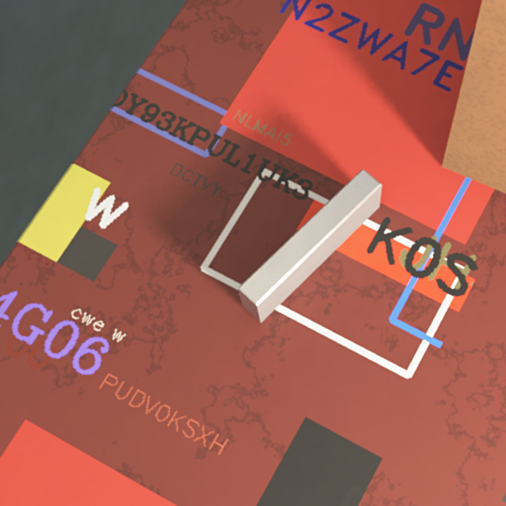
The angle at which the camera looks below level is 69 degrees.
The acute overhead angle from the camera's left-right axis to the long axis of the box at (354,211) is 45 degrees.
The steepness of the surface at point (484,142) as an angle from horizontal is 90 degrees.
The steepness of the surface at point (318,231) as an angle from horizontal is 0 degrees.
